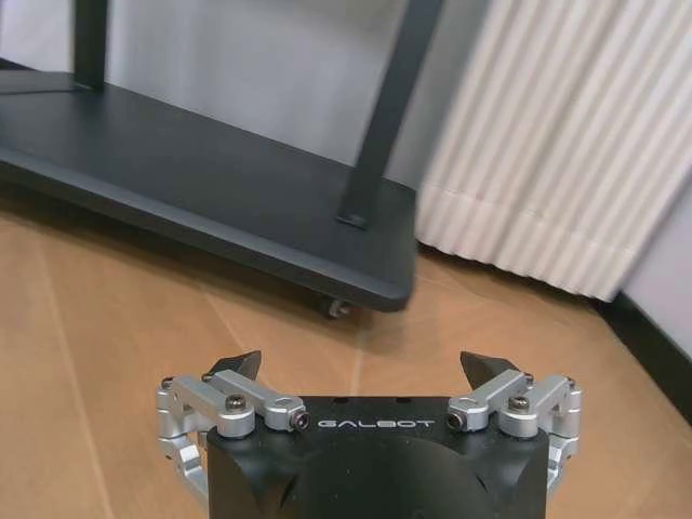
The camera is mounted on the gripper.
what depth is point column 201, row 105 at
In cm, please.
Answer: 83.0 centimetres
Estimate how far from the lens point column 330, row 122 is. In cm, please.
Answer: 81.4 centimetres
Along the viewing direction, how far away is point column 25, row 56 in cm?
Answer: 83.5 centimetres
How much distance separates the camera from point column 567, row 358 in cm?
Answer: 58.3 centimetres
